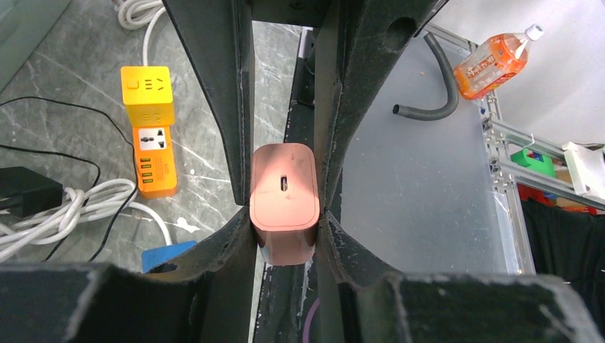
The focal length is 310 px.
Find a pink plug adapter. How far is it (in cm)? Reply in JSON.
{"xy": [284, 199], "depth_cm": 12.4}
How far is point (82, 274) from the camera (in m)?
0.03
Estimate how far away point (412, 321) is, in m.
0.03
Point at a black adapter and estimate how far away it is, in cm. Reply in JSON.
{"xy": [30, 192], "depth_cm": 33.4}
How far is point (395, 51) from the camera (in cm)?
8.3
